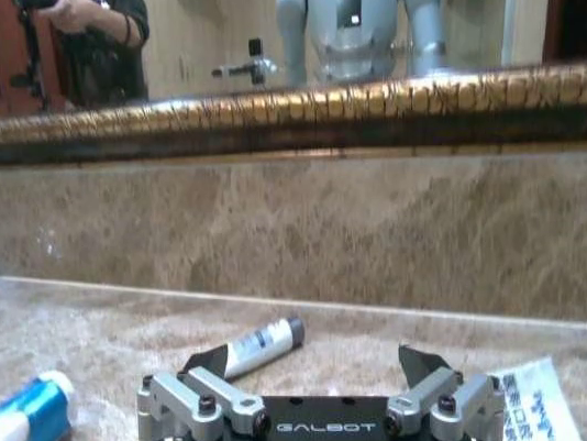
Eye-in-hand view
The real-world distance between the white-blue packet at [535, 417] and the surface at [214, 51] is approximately 2873 mm.
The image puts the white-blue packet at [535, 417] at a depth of 218 mm.
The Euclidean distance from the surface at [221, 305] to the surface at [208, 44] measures 2566 mm.
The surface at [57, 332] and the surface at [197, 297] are 154 mm apart.
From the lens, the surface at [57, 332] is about 398 mm away.
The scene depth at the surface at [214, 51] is 2780 mm.
